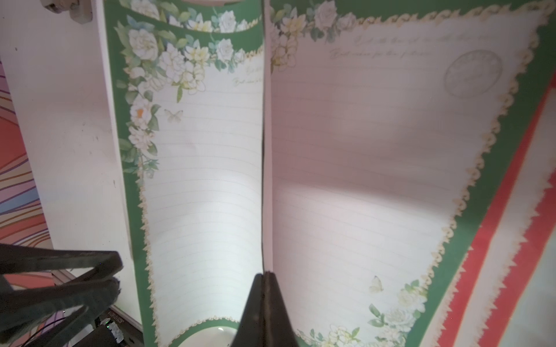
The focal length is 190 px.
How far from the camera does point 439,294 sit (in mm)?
122

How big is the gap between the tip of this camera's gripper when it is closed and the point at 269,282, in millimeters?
13

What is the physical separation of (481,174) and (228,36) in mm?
174

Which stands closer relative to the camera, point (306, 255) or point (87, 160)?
point (306, 255)

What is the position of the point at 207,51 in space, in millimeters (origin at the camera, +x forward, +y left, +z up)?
(143, 45, 83)

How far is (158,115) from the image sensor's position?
0.461 ft

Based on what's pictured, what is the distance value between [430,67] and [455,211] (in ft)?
0.249

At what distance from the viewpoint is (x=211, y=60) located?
145 mm

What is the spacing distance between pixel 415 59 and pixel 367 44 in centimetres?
2.7

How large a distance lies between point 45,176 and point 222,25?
516 mm

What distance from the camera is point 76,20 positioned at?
235mm

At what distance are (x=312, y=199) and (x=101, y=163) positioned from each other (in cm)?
31.5

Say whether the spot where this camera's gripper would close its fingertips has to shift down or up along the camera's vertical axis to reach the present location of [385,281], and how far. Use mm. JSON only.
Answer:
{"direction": "down", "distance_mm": 20}

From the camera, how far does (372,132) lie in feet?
0.399

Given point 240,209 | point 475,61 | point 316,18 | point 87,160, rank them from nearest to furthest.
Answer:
point 475,61, point 316,18, point 240,209, point 87,160

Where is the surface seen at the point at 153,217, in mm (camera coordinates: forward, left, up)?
(154, 91, -32)

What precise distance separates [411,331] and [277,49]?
20.5 centimetres

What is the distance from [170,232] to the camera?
16.5 cm

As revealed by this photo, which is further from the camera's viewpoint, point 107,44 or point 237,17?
point 237,17

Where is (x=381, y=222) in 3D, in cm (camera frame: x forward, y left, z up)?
(12.9, -7.5, -3.1)

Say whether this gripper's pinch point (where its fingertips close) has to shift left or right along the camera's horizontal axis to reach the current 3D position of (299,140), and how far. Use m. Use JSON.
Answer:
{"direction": "right", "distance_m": 0.022}

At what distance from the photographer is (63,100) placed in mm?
303

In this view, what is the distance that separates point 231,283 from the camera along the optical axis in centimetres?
19.5

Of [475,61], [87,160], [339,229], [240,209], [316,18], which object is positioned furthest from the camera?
[87,160]

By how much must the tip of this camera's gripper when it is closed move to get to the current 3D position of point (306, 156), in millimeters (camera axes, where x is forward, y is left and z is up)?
(48, -27, 62)

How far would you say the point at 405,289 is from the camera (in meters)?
0.131

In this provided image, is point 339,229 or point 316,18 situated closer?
point 316,18
